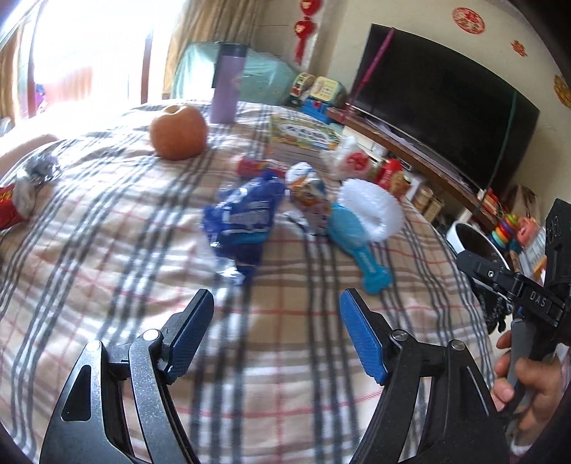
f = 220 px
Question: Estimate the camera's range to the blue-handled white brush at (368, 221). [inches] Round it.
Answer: 8 inches

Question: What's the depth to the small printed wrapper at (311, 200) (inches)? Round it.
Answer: 8 inches

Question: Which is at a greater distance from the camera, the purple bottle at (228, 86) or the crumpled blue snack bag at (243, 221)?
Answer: the purple bottle

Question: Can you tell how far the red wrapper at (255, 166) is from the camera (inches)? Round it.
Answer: 11 inches

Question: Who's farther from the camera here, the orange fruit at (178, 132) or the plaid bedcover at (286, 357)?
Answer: the orange fruit

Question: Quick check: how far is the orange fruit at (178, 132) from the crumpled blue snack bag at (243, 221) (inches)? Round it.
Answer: 8 inches

